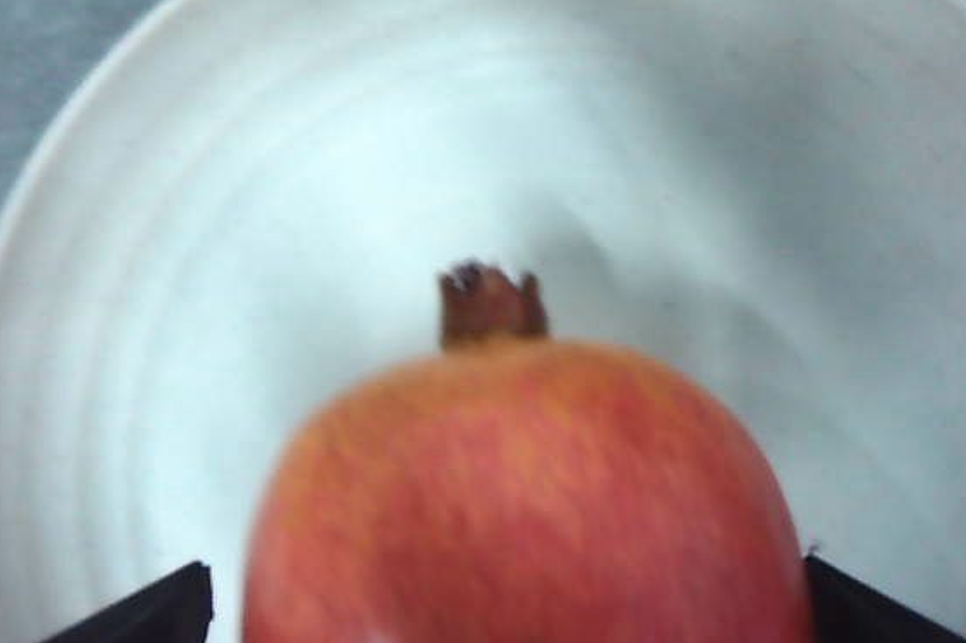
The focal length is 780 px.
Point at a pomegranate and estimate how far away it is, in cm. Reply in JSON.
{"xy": [529, 600], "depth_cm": 7.9}
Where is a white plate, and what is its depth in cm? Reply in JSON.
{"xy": [775, 186], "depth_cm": 13.9}
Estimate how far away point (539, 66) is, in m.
0.142
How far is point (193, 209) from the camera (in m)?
0.150
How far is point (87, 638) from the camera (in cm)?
9.6
